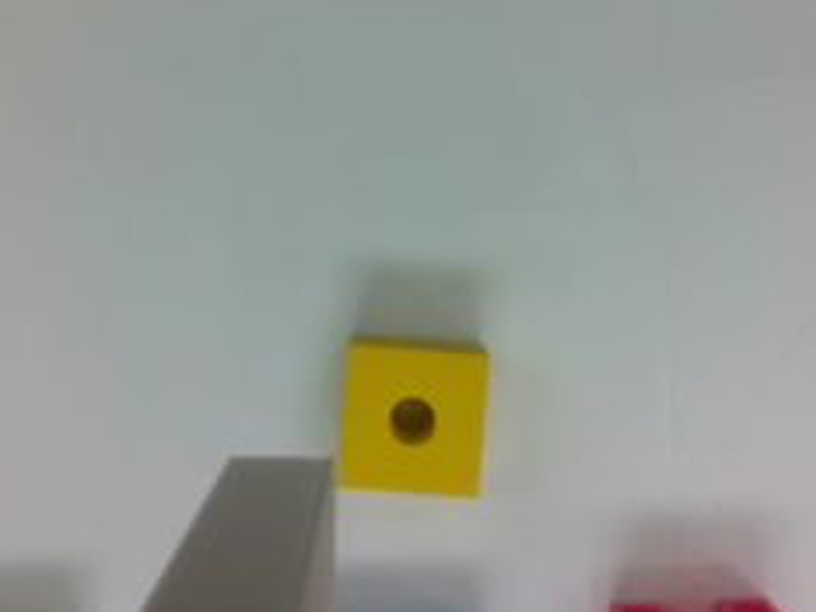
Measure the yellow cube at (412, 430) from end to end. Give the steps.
True span ≈ 5.1 cm
Edge pixels: (408, 492), (419, 342)
Span in the image = √((419 - 408)² + (492 - 342)²) = 150 px
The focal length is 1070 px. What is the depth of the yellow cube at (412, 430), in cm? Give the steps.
Distance from the camera = focal length · true span / span in the image = 1070 · 5.1 / 150 = 36.4 cm
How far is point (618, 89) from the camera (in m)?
0.39
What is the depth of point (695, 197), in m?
0.39
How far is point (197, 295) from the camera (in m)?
0.39
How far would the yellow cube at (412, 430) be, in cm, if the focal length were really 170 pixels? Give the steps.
Distance from the camera = focal length · true span / span in the image = 170 · 5.1 / 150 = 5.8 cm
